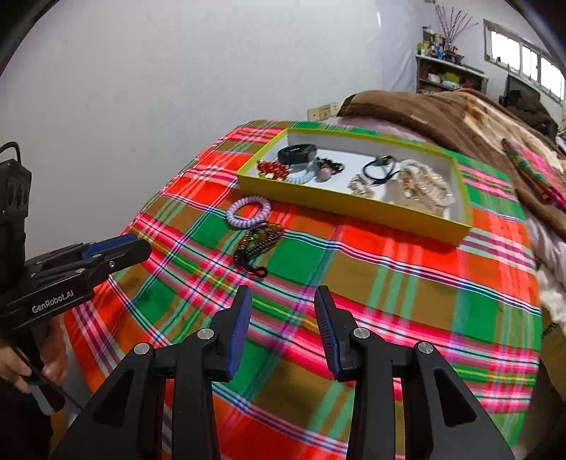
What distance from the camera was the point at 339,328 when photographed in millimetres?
83

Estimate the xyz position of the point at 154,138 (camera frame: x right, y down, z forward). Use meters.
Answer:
(-0.512, -0.398, 0.704)

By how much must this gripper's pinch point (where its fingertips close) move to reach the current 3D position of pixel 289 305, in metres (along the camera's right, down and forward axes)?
(0.005, 0.020, 0.046)

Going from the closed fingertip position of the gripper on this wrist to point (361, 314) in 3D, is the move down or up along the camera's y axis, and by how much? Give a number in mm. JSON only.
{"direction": "down", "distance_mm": 25}

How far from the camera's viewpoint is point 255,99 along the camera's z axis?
86.8 centimetres

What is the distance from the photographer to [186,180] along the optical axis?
0.337 m

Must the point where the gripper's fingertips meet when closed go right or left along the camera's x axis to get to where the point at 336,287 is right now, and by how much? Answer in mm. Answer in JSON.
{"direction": "right", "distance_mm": 45}

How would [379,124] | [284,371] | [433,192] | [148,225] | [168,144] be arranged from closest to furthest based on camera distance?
[284,371]
[433,192]
[148,225]
[379,124]
[168,144]

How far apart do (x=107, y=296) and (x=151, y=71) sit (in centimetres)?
80.9

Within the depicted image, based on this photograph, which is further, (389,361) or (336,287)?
(336,287)

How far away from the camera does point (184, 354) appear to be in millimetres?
65

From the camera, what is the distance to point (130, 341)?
16.4cm

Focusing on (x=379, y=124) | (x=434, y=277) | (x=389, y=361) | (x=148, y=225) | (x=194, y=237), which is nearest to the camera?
(x=389, y=361)

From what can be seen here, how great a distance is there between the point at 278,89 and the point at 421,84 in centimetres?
172.8

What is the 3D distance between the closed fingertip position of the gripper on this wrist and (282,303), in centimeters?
5.2

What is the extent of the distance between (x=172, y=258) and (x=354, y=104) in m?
0.531

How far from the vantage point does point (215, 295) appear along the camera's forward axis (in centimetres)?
19.2

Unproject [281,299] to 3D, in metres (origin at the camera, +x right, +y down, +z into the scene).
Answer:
(-0.001, 0.052, 0.180)

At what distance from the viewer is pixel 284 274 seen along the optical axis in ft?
0.643

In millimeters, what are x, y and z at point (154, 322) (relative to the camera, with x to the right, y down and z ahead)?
(-126, 84, 177)

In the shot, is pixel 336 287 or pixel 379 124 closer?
pixel 336 287

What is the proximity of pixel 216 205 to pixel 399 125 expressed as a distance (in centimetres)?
41.4

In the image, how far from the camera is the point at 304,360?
0.466 ft

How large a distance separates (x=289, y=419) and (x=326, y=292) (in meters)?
0.100

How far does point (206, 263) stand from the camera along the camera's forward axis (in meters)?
0.219

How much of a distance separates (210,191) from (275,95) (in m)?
0.876

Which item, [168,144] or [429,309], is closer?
[429,309]
